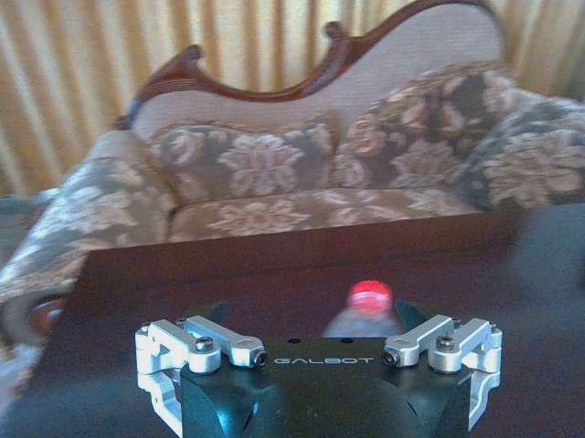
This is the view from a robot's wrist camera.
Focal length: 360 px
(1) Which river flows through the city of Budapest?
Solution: The Danube
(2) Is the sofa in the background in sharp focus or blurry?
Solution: Somewhat blurry
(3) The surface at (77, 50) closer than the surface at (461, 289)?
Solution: nope
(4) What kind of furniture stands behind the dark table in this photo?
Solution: An ornate sofa with a carved wooden frame stands behind it.
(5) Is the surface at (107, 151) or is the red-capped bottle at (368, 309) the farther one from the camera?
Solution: surface at (107, 151)
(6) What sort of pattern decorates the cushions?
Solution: A floral pattern
